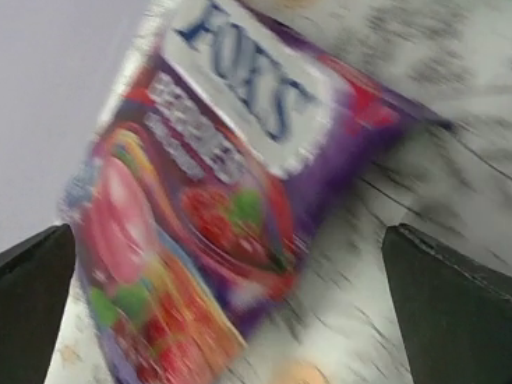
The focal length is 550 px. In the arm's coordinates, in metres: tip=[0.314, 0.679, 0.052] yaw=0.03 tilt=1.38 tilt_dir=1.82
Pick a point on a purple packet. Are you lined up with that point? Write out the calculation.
Purple packet: at (212, 249)
Going straight down, the gripper lands at: (267, 249)
Error right in the picture ≈ -0.021 m
Error up in the picture ≈ 0.004 m
Picture right, in the arm's axes = (cos(yaw), sin(yaw)) = (cos(0.03), sin(0.03)) = (1.000, 0.030)
Picture up, in the arm's axes = (-sin(yaw), cos(yaw)) = (-0.030, 1.000)
Move = error right × picture right + error up × picture up = -0.021 × (1.000, 0.030) + 0.004 × (-0.030, 1.000) = (-0.021, 0.003) m
New position = tip + move = (0.314, 0.679) + (-0.021, 0.003) = (0.293, 0.682) m
Distance to move = √((-0.021)² + 0.003²) = 0.021 m
Lined up (within 0.02 m)? 0.021 ≥ 0.02, so no
